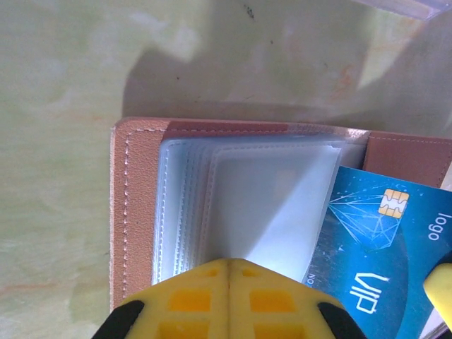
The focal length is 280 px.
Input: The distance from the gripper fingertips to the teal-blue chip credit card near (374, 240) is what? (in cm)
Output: 5.9 centimeters
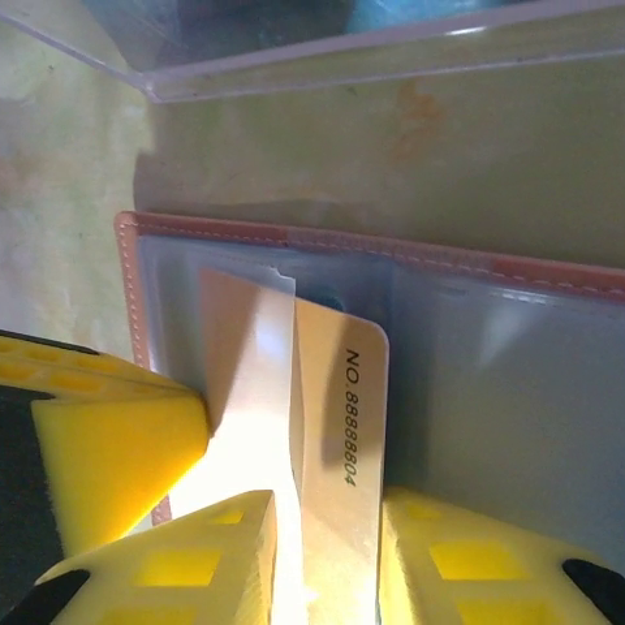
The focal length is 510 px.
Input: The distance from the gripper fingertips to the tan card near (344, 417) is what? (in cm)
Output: 1.9 centimeters
